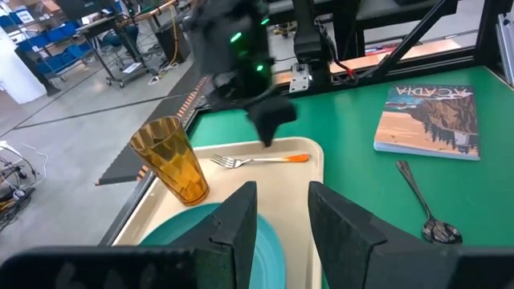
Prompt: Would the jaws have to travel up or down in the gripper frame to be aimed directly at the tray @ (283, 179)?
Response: Down.

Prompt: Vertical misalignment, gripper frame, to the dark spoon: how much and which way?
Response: Down by 0.164 metres.

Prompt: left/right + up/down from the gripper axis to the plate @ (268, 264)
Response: Right by 0.002 metres, then down by 0.217 metres.

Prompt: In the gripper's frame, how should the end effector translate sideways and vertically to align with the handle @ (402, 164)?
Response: Right by 0.234 metres, then down by 0.123 metres.

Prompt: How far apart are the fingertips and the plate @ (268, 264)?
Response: ~0.285 metres.

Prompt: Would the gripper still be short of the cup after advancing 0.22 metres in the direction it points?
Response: Yep.

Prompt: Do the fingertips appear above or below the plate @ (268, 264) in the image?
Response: Above.

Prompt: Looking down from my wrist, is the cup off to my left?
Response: Yep.

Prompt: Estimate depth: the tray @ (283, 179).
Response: ~0.494 metres.

